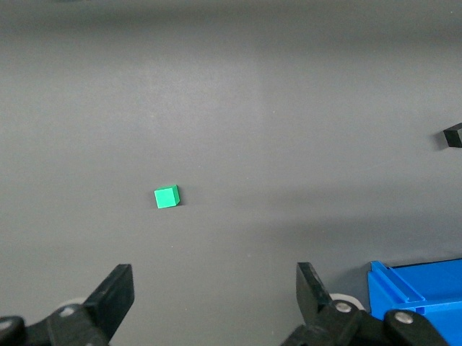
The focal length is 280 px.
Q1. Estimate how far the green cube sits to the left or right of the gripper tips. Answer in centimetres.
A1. Left: 11.7 cm.

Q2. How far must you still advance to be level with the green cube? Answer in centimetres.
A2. 37.9 cm.

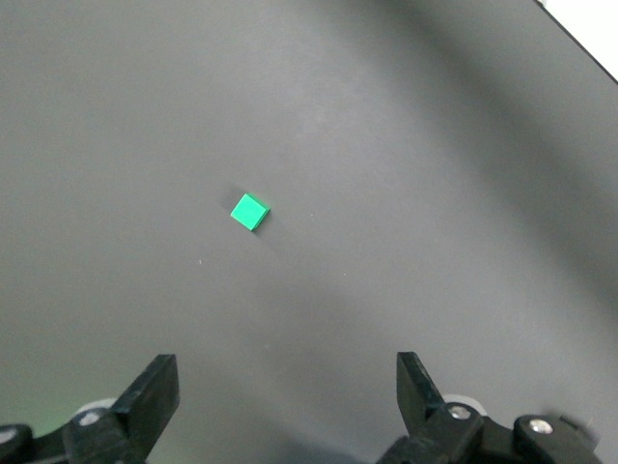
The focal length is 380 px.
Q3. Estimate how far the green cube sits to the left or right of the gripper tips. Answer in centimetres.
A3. Left: 7.7 cm.

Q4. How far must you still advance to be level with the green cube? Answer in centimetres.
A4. 36.1 cm.

